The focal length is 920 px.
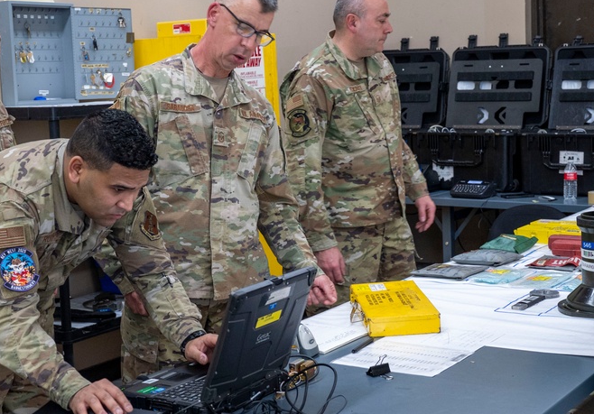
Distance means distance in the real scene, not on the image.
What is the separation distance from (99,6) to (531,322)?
3.04 m

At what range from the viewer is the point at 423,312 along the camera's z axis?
2532mm

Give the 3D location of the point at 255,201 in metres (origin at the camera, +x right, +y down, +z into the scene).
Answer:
(-0.13, -0.02, 2.87)

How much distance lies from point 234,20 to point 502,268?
1336 millimetres

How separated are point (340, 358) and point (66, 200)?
0.80m

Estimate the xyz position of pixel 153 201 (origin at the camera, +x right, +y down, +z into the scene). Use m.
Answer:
(-0.41, -0.02, 2.62)

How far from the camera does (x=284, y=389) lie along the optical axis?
2.06m

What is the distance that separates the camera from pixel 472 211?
5602mm

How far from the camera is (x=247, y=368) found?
6.44ft

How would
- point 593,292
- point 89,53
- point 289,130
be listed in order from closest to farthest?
1. point 593,292
2. point 289,130
3. point 89,53

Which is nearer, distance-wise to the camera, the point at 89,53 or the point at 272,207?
the point at 272,207

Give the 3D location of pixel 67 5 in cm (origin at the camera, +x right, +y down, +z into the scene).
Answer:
(-108, -95, 438)

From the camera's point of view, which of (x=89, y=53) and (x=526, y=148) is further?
(x=526, y=148)

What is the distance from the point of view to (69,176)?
2051mm

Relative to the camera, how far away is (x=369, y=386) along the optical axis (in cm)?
212

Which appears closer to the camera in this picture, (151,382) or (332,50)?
(151,382)

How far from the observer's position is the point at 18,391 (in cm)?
238

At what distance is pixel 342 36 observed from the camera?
3741mm

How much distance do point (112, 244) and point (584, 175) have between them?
135 inches

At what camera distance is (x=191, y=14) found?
528 cm

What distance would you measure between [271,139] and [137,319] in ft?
2.29

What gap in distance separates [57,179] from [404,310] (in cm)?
103

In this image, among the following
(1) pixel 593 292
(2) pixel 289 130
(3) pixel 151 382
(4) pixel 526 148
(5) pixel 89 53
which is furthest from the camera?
(4) pixel 526 148
